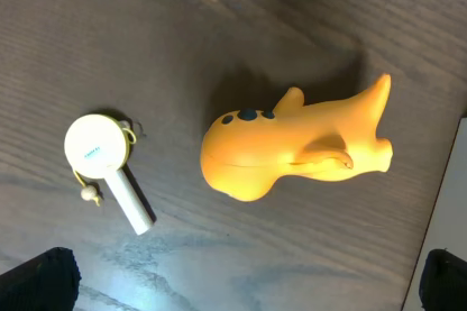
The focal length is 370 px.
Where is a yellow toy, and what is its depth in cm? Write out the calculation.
Position in the image: (312, 140)
Opposite edges: (200, 160), (378, 120)
Span in the image = sqrt((378 - 200)^2 + (160 - 120)^2) = 182 px
Physical span ≈ 13.0 cm
Depth = focal length * physical span / span in the image = 370 * 13.0 / 182 = 26.4 cm
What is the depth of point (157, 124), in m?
0.30
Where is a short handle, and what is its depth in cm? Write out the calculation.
Position in the image: (118, 182)
Opposite edges: (113, 173), (146, 230)
Span in the image = sqrt((146 - 113)^2 + (230 - 173)^2) = 66 px
Physical span ≈ 5.2 cm
Depth = focal length * physical span / span in the image = 370 * 5.2 / 66 = 29.2 cm
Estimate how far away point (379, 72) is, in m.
0.33
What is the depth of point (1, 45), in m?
0.29
